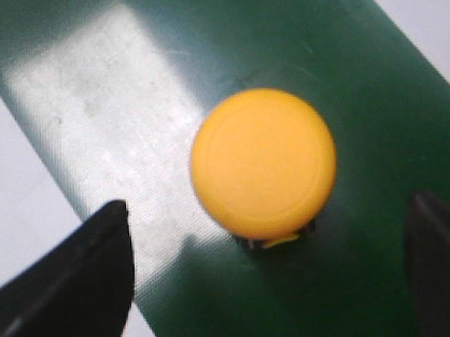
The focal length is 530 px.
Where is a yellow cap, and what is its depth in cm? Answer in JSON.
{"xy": [263, 160], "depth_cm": 14.3}
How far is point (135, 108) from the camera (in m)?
0.214
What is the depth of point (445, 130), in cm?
21.1
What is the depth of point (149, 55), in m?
0.220
